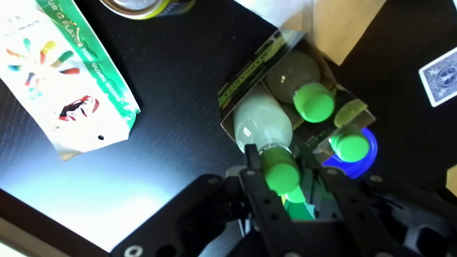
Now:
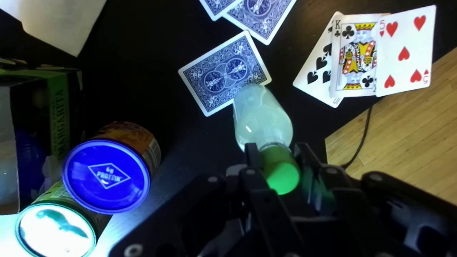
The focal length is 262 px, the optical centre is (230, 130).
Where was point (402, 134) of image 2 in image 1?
out of view
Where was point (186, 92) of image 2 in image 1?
[421, 89]
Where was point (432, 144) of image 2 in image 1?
out of view
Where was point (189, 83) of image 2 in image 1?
[426, 81]
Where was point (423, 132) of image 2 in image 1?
out of view
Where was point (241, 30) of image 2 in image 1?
out of view
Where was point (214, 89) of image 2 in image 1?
[448, 84]
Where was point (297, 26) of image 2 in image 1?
out of view
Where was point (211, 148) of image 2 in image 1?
[429, 135]
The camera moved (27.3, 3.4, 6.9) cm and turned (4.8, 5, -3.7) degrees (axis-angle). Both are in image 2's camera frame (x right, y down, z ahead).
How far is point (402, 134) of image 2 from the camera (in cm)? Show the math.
Same point in image 1: out of view, so can't triangulate
Depth by eye ≈ 115.9 cm
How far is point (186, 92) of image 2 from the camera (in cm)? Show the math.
Same point in image 1: (421, 89)
Lens distortion: small
With the camera's turn undone = (421, 89) rotated by (-4.8, -5, 3.7) degrees = (388, 124)
Disparity in x = 388 − 186 = 202 px
Pixels from centre = 388 − 230 = 158 px
Depth = (focal length × move right − pixels from centre × move ahead) / disparity = (262 × 27.3 − 158 × 6.9) / 202 = (7152.6 − 1090.2) / 202 = 6062.4 / 202 = 30.0 cm
